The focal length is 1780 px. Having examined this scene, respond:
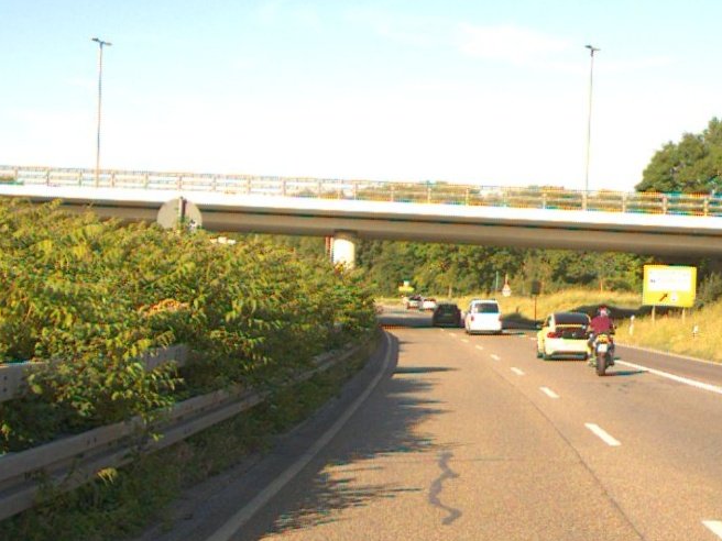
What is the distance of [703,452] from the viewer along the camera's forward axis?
63.9 ft

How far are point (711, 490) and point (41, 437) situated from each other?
697 cm

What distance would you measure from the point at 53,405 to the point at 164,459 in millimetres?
2183

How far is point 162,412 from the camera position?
12.2 meters

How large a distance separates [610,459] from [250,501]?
5.37 meters

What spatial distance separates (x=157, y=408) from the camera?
568 inches

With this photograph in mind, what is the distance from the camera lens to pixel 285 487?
1570 centimetres

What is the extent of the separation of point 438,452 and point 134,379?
7872mm

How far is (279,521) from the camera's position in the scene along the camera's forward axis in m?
13.2

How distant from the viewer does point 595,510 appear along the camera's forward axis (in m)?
13.8

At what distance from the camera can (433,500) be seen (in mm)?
14707

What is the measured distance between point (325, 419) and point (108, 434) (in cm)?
1398

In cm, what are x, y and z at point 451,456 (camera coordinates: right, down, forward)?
(98, 190, 1902)

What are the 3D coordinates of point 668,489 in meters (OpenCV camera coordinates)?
(2.72, 1.86, 15.55)

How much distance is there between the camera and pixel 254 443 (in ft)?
61.8

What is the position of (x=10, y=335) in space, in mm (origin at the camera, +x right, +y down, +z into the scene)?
(-2171, 394, 11314)

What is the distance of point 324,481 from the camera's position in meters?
16.3
